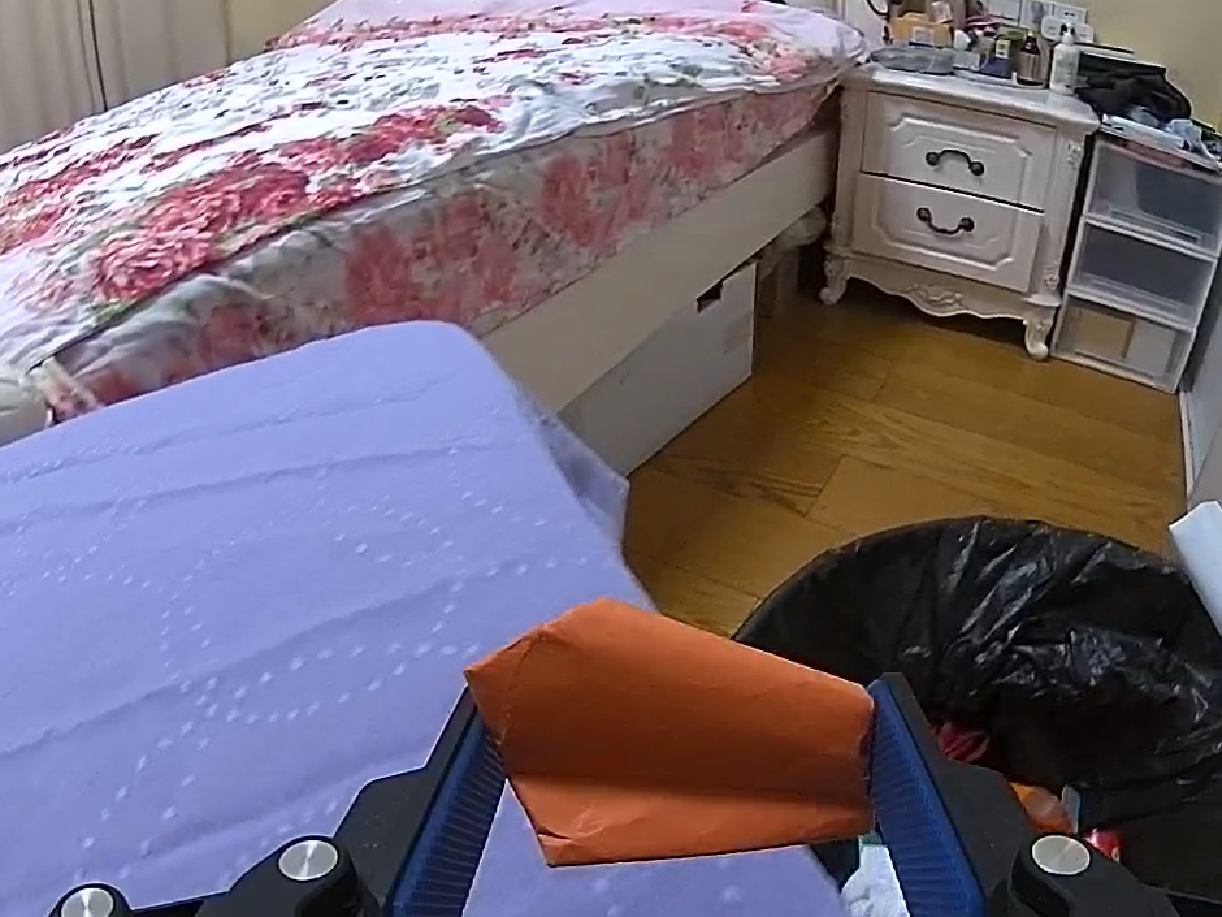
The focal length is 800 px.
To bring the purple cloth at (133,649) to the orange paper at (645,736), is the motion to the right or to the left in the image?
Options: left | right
right
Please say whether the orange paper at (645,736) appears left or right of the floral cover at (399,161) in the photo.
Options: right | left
right
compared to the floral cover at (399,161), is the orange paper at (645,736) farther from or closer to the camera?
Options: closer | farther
closer
